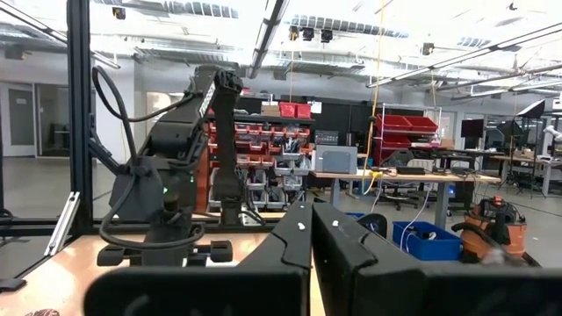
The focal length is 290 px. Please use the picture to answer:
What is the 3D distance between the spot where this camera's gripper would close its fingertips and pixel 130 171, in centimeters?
30.2

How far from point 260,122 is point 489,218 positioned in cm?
207.5

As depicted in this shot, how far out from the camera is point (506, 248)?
2.27m

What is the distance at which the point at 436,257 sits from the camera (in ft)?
7.88

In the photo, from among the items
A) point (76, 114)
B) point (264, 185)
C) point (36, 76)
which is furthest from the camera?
point (36, 76)

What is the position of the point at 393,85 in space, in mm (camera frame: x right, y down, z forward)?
(2042, -1347, 5180)

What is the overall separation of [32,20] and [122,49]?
1107 mm

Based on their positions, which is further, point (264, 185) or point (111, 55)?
point (111, 55)

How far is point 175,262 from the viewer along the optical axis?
14.49 inches

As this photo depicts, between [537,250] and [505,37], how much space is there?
121.98 inches

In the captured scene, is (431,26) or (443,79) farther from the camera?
(443,79)

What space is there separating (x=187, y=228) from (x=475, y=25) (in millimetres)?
4921

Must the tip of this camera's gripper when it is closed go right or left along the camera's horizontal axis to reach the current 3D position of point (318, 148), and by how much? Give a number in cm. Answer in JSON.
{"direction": "right", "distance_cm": 28.8}

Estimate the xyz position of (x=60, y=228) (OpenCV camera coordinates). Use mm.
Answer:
(-469, 147, 595)

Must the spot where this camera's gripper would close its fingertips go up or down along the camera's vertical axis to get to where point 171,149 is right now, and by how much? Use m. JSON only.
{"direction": "up", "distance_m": 0.032}

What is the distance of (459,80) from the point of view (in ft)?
16.66

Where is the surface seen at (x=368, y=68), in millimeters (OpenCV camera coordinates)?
(1509, -1596, 4959)

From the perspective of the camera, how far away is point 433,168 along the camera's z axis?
2.85m

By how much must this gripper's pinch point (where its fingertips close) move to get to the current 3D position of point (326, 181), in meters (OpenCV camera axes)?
(0.399, 0.186, 2.537)

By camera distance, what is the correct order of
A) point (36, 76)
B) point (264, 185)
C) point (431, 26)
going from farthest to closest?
1. point (36, 76)
2. point (431, 26)
3. point (264, 185)

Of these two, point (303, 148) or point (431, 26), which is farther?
point (431, 26)

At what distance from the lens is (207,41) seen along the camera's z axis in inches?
175.62

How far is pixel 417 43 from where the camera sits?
437.9 cm

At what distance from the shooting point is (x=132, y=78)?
15.882 ft

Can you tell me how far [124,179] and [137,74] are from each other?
5.31 metres

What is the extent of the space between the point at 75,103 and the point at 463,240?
287.4cm

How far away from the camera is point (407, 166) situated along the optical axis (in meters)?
2.76
